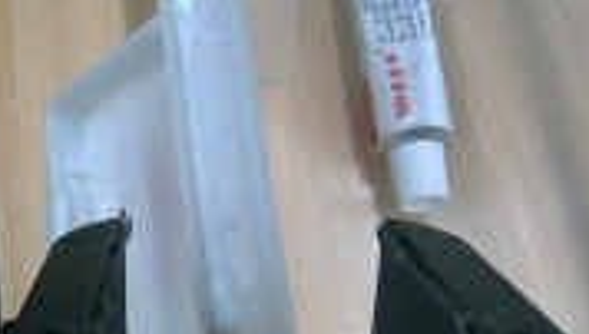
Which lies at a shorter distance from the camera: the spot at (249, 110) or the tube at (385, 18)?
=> the spot at (249, 110)
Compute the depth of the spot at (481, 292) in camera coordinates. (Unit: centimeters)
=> 8.1 centimeters
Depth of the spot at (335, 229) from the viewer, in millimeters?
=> 209 millimeters
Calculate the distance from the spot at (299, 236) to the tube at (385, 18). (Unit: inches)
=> 2.6 inches
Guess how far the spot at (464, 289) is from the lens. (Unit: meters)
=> 0.082 meters
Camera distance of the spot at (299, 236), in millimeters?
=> 208 millimeters
